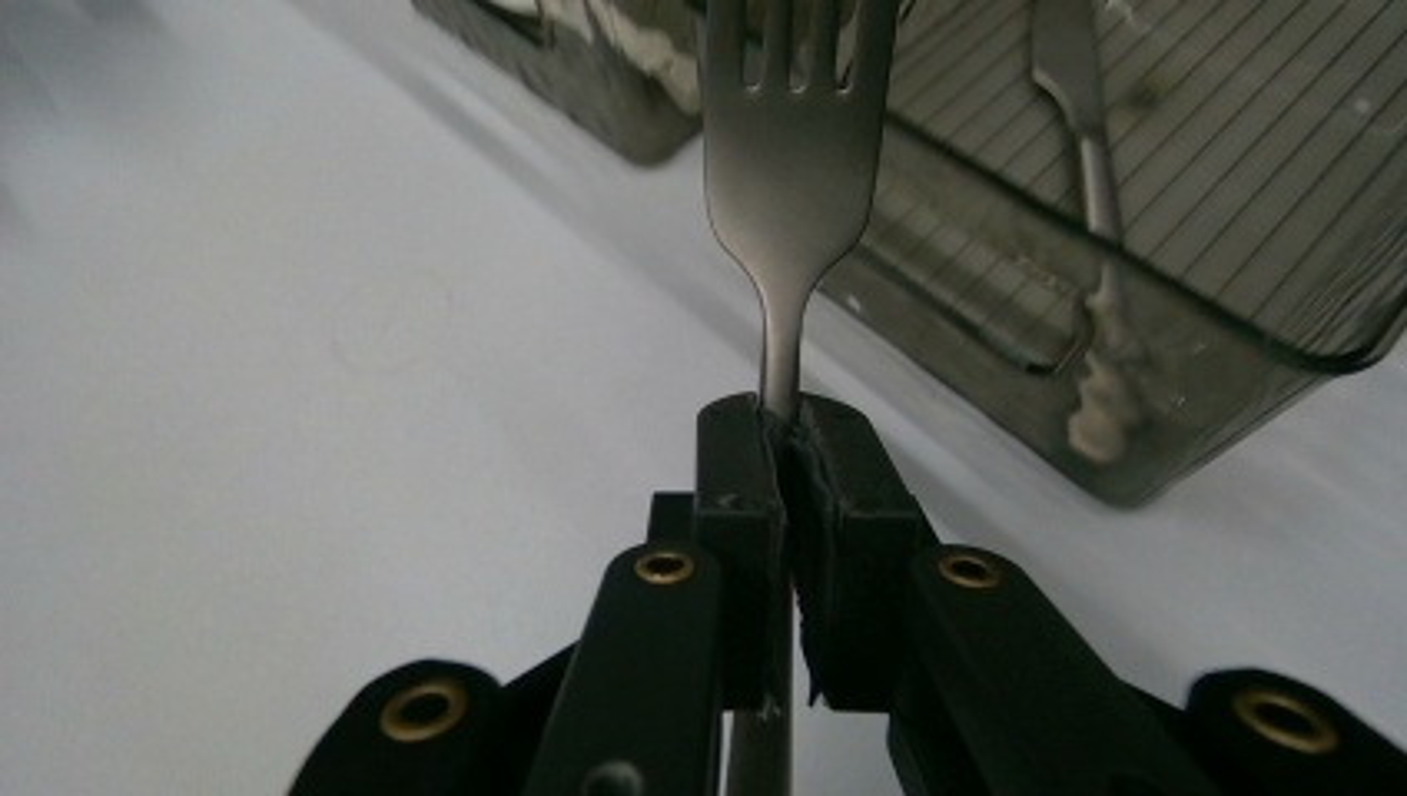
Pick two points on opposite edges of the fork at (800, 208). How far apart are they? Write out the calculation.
Actual size ≈ 2.3 cm
Edges: (709, 201), (868, 214)
Apparent size = √((868 − 709)² + (214 − 201)²) = 160 px
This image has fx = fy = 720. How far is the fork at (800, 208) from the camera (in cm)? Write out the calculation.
Depth = focal length × actual size ÷ apparent size = 720 × 2.3 ÷ 160 = 10.3 cm
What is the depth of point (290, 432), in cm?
21.4
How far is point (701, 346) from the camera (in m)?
0.211
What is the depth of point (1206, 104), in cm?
23.0
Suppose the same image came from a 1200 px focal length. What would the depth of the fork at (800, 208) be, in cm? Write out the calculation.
Depth = focal length × actual size ÷ apparent size = 1200 × 2.3 ÷ 160 = 17.2 cm
